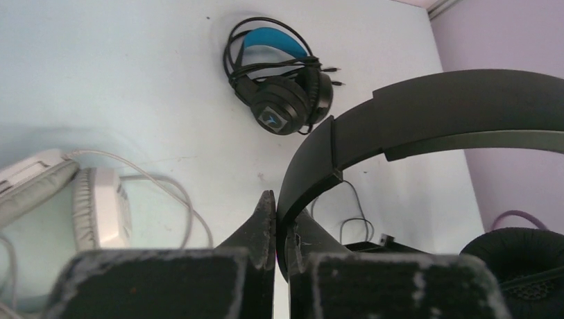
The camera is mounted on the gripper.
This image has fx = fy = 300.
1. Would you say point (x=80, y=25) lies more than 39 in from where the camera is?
no
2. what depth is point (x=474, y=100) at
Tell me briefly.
The distance between the lens and point (x=474, y=100) is 2.8 in.
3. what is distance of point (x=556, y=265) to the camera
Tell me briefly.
Seen from the camera, point (x=556, y=265) lies at a depth of 5.6 in.
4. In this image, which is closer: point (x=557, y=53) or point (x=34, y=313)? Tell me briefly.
In the depth comparison of point (x=557, y=53) and point (x=34, y=313), the closer one is point (x=34, y=313).
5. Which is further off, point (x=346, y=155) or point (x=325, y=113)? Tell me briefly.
Between point (x=346, y=155) and point (x=325, y=113), the object deeper in the scene is point (x=325, y=113).
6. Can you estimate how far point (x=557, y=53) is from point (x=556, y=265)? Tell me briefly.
The vector from point (x=556, y=265) to point (x=557, y=53) has a length of 29.6 in.
